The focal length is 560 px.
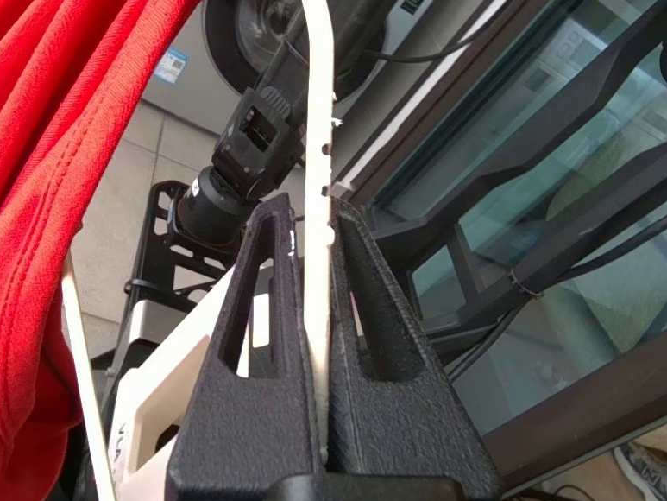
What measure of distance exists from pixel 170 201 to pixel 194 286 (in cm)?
13.8

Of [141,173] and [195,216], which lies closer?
[195,216]

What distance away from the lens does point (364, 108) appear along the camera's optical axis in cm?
187.2

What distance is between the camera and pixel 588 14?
151.6 centimetres

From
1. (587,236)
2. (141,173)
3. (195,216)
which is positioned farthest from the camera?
(141,173)

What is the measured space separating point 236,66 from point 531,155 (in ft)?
4.636

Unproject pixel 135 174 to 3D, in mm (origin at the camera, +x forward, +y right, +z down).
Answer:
(1465, -543, -208)

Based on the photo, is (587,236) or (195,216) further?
(195,216)

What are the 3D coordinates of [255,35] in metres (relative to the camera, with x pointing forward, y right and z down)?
(1.607, -0.230, -0.629)

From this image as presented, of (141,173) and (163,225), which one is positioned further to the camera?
(141,173)

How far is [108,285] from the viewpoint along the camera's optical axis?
1.205 metres

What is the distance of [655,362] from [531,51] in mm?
964

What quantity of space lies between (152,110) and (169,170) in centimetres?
25.0

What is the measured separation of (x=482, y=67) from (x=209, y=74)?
2.568 feet

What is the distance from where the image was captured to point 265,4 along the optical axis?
63.46 inches

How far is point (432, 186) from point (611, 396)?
37.52 inches

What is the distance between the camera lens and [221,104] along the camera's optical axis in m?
1.680

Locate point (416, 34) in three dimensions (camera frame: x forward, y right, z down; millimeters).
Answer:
(1706, 242, -648)

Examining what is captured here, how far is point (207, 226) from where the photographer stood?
2.313 feet

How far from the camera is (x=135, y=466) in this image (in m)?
0.464

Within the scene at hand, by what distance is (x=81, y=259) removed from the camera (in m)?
1.215

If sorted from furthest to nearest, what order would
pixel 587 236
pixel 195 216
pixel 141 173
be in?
1. pixel 141 173
2. pixel 195 216
3. pixel 587 236

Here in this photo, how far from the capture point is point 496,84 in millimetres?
1681
